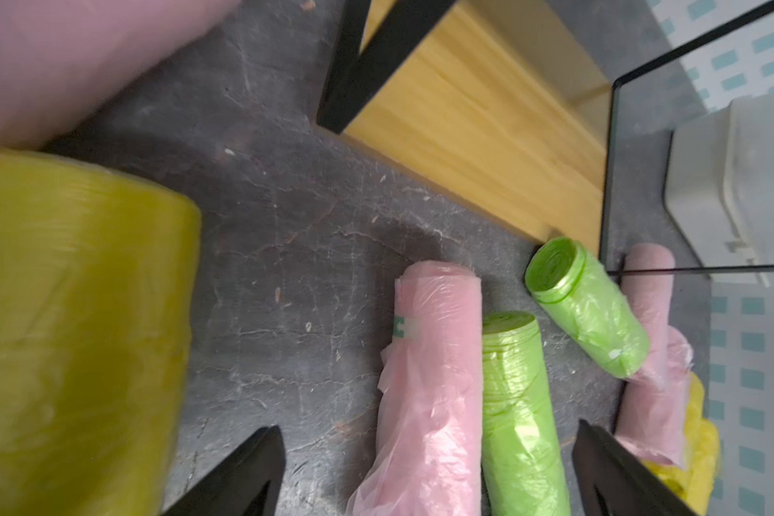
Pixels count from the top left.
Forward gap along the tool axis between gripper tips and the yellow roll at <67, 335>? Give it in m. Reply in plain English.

The axial distance from the jaws to the yellow roll at <67, 335> is 0.007 m.

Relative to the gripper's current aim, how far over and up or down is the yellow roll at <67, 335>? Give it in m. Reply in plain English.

In its own frame, the gripper should go toward the yellow roll at <67, 335> by 0.096 m to the left and 0.033 m up.

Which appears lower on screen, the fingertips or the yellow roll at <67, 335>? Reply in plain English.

The fingertips are lower in the picture.

